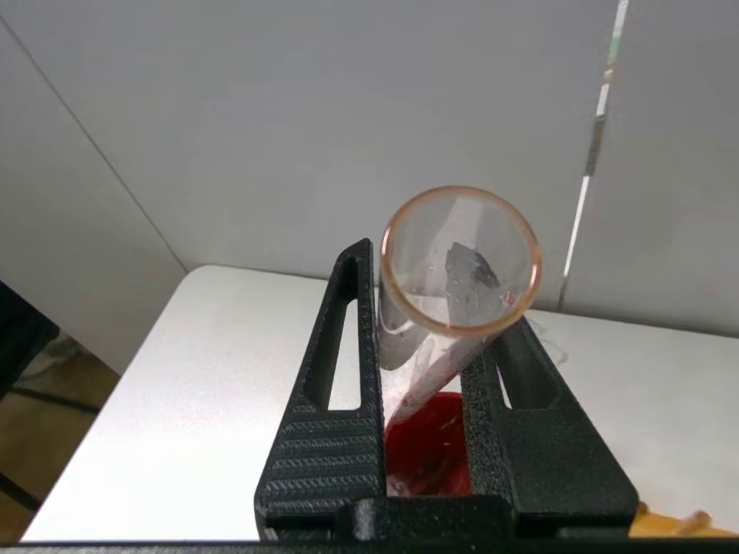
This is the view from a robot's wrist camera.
How far from the camera would you say the spot at pixel (146,191) is?
47.9 cm
So is the spot at pixel (481,158) further from the camera than 70 cm, would you say? Yes or no?
No
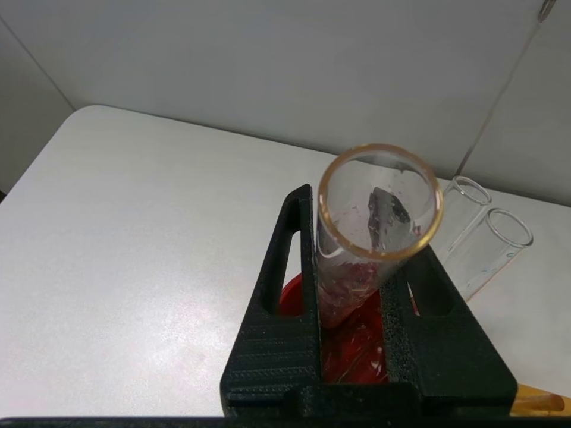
How far from the camera would you say the spot at pixel (120,137) is?
40.4 cm
So is the cup at pixel (350,350) further from the camera than 12 cm, would you say? Yes or no?
Yes
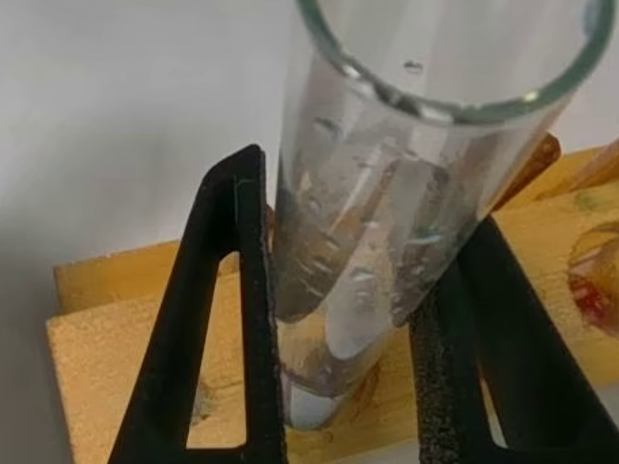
How far from the camera would you say the spot at pixel (229,26) is?
27.4 cm
So is the spot at pixel (573,342) further from the camera than 10 cm, would you say? Yes or no?
Yes
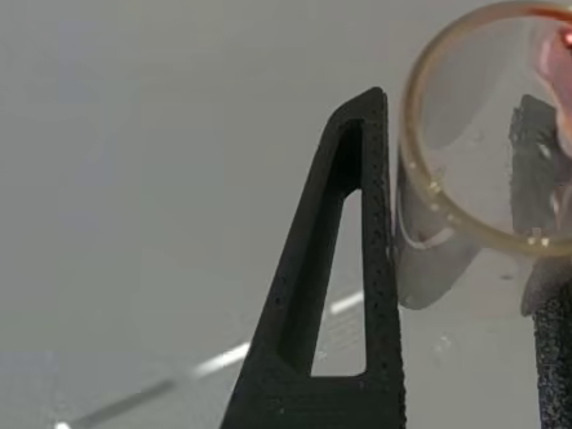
How far from the camera would you say the spot at pixel (354,418) is?
7.9 cm
So is the spot at pixel (76,317) further from the camera than 63 cm, would you say? Yes or no?
No
